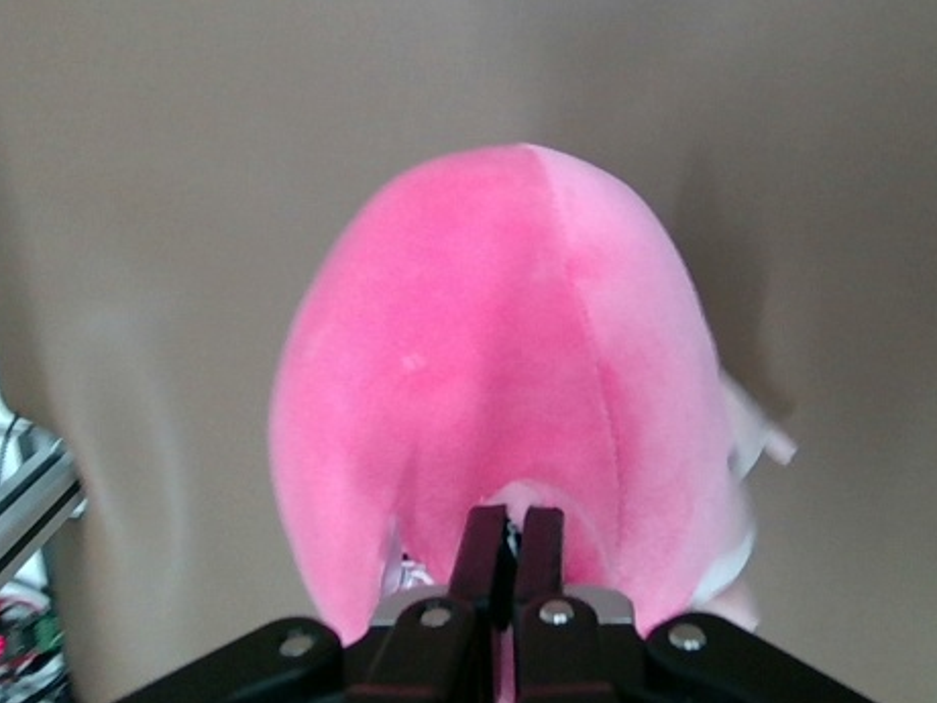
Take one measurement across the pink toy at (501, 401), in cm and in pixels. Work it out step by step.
Physical size ≈ 10.3 cm
Edge pixels: (272, 445), (716, 361)
Size in the image = √((716 - 272)² + (445 - 361)²) = 452 px
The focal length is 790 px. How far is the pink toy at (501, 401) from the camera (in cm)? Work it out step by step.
Distance from the camera = focal length × physical size / size in the image = 790 × 10.3 / 452 = 18.0 cm
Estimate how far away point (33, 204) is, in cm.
56.5
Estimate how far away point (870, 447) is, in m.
0.639
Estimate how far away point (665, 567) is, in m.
0.167
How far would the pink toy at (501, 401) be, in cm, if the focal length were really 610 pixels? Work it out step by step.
Distance from the camera = focal length × physical size / size in the image = 610 × 10.3 / 452 = 13.9 cm
